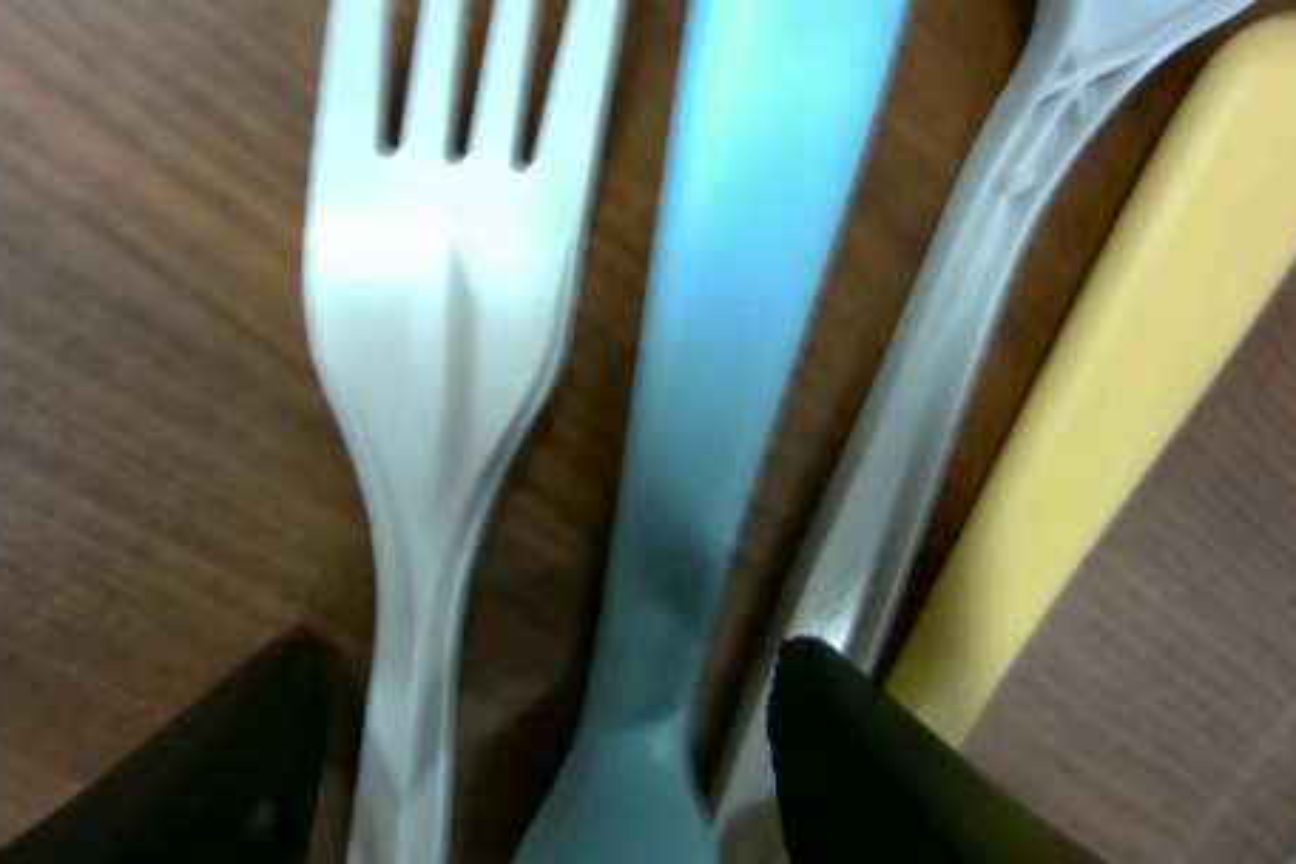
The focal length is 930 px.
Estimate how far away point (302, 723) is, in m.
0.09
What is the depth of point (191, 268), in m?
0.09
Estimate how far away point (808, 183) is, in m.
0.09
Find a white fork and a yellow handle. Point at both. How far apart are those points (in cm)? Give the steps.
White fork: pixel (444, 234), depth ≈ 8.9 cm
Yellow handle: pixel (1266, 140), depth ≈ 10.1 cm
Gap in the image plane ≈ 9.0 cm
Depth gap = 10.1 − 8.9 = 1.2 cm
Straight-line distance = √(gap in the image plane² + depth gap²) = √(9.0² + 1.2²) = 9.1 cm
